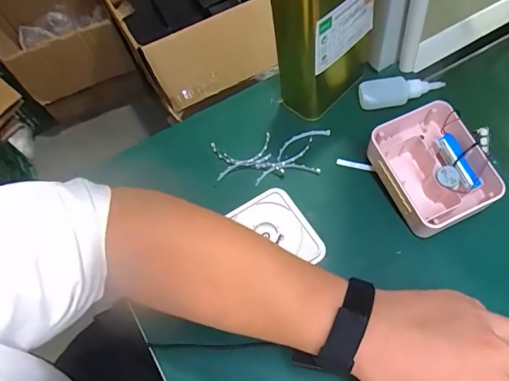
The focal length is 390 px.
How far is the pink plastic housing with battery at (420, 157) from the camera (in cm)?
43.3
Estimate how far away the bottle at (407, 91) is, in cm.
49.4
